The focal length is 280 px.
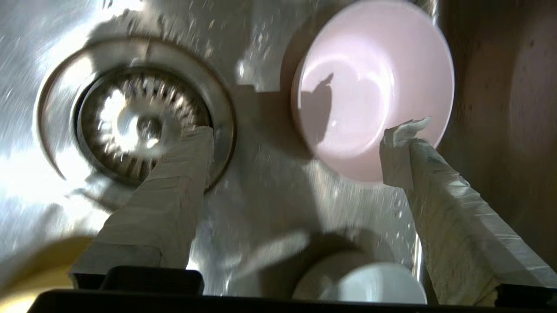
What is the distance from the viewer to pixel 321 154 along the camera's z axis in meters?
0.236

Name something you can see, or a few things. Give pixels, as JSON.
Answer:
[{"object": "pink bowl", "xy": [370, 87]}, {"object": "drain", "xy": [134, 121]}]

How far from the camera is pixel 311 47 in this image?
0.679 ft

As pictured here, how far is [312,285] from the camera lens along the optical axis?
0.238 metres

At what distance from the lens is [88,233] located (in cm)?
19.0

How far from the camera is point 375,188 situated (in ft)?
0.860

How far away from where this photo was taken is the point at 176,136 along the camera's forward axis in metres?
0.202

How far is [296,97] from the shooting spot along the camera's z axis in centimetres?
20.5
